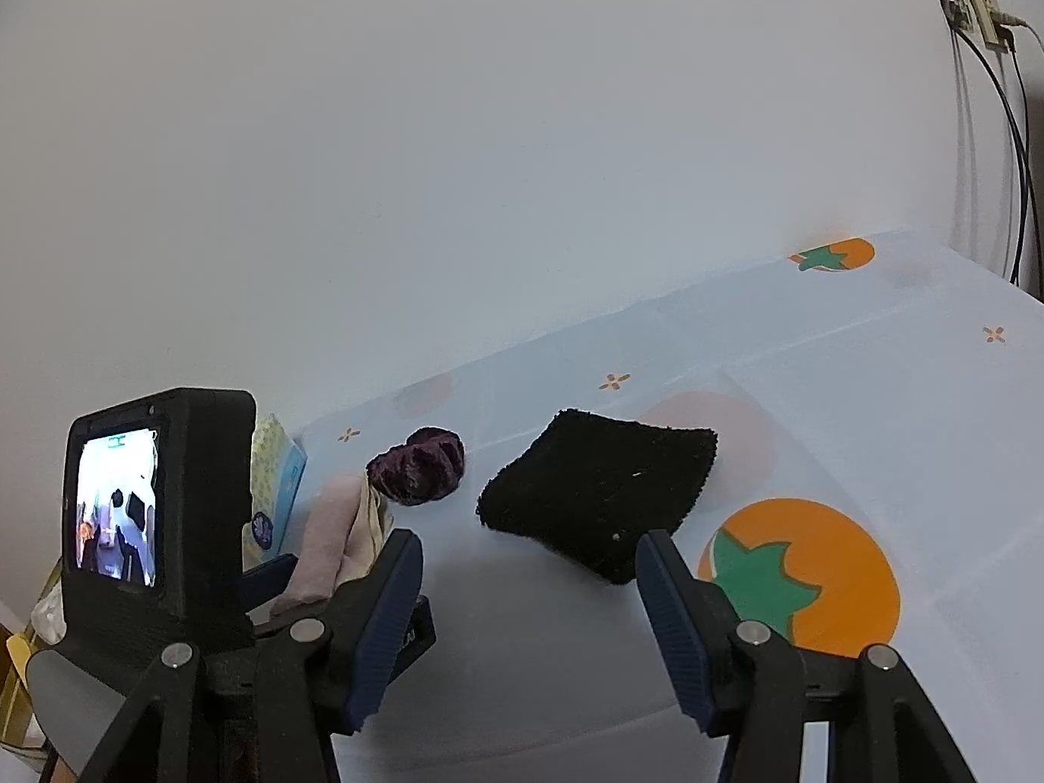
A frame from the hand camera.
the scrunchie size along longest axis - 57 mm.
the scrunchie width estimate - 39 mm.
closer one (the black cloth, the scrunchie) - The black cloth.
